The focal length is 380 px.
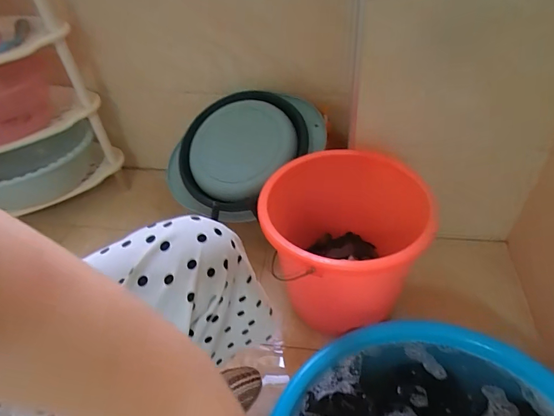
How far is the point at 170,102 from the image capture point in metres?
1.135

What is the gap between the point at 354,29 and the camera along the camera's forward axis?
2.343ft

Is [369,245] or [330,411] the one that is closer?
[330,411]

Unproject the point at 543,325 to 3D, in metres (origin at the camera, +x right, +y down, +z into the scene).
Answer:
(0.565, 0.248, 0.804)

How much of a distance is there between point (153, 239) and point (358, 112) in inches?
23.25

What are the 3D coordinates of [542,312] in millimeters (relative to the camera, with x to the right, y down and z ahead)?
(572, 226, 818)

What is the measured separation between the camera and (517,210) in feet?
2.957

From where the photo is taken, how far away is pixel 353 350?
0.648 m

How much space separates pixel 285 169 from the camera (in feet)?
2.639

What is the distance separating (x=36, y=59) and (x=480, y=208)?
1142 millimetres

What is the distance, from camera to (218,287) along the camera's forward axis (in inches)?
18.39

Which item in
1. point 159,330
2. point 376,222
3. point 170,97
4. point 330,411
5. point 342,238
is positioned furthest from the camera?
point 170,97

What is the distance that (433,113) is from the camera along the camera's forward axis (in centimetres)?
80.3

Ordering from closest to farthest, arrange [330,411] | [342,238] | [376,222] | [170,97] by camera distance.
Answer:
[330,411] < [376,222] < [342,238] < [170,97]

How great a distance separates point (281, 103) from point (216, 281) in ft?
2.097

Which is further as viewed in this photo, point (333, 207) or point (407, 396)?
point (333, 207)

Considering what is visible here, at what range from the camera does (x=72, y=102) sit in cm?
111.2

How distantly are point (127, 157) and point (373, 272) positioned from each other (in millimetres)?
970

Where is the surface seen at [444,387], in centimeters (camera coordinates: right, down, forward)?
(26.4, 28.4, 60.2)

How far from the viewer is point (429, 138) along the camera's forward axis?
833 mm

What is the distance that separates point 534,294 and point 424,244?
17.50 inches

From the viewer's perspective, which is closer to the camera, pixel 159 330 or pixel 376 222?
pixel 159 330

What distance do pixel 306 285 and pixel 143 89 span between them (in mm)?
800
